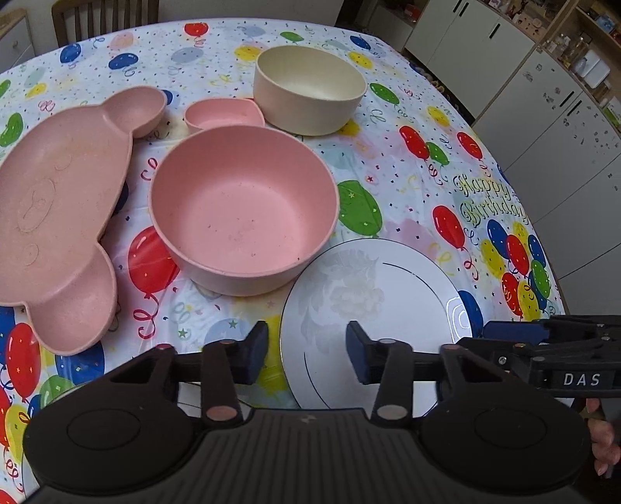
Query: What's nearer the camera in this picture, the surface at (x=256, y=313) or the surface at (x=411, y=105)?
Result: I'd say the surface at (x=256, y=313).
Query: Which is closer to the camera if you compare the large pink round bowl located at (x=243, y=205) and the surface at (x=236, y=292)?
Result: The nearer one is the surface at (x=236, y=292).
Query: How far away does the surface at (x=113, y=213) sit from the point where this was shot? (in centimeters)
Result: Looks like 18.7 cm.
